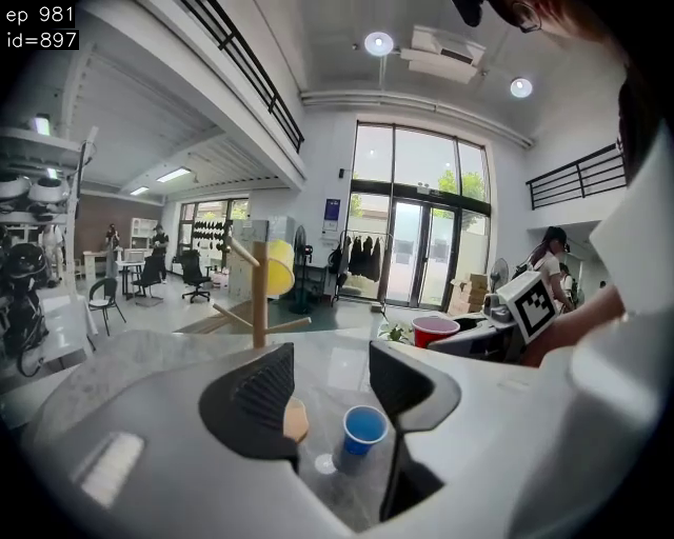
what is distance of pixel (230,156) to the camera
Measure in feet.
That's 7.4 ft.
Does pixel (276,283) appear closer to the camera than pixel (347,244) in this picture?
Yes
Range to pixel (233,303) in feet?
Around 9.5 ft.
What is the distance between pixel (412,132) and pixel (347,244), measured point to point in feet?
It's about 11.5 ft.
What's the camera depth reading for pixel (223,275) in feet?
The depth is 12.2 ft.
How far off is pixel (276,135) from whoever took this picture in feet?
Estimated at 6.0 ft.
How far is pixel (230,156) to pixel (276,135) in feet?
I'd say 3.8 ft.
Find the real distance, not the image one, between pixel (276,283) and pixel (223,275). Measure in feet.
They're about 14.5 ft apart.
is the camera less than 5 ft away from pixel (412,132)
No
